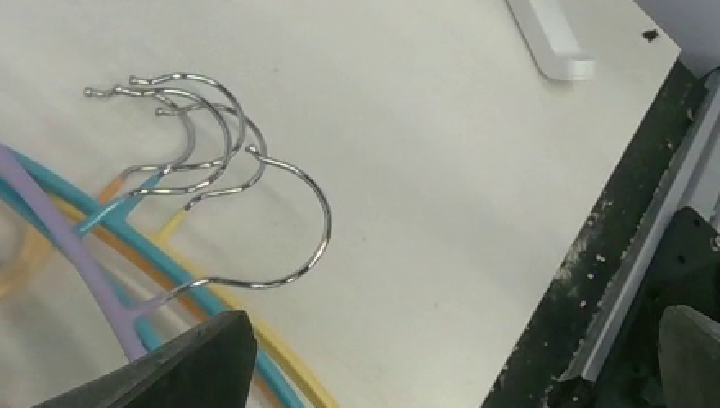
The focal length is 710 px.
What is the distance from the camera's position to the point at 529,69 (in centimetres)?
50.0

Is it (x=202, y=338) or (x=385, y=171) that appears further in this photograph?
(x=385, y=171)

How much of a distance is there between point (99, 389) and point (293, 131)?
0.999 ft

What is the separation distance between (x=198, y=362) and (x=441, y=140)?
335 millimetres

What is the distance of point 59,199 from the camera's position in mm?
307

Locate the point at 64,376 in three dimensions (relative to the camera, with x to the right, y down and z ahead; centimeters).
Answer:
(-12.1, 7.2, 30.9)

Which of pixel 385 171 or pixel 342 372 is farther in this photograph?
pixel 385 171

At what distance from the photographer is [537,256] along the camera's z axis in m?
0.432

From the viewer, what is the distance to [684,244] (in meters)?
0.473

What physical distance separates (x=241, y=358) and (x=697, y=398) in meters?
0.086

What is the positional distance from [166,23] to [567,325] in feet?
0.965

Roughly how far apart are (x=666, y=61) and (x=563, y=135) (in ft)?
0.533

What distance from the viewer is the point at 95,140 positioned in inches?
14.06

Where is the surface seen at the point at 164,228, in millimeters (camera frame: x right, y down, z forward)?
(-86, 12, 334)

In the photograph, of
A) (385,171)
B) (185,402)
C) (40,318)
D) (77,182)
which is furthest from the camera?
(385,171)

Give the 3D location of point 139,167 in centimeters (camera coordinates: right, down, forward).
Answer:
(-10.2, -1.7, 35.3)

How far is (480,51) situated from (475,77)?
0.082ft

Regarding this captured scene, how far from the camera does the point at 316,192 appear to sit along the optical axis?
389 mm

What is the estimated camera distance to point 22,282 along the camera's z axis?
1.045 feet

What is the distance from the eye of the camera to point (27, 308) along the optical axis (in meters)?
0.315

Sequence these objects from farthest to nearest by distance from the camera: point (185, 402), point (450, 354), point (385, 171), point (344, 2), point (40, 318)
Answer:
point (344, 2)
point (385, 171)
point (450, 354)
point (40, 318)
point (185, 402)

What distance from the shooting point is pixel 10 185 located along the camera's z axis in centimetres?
27.8
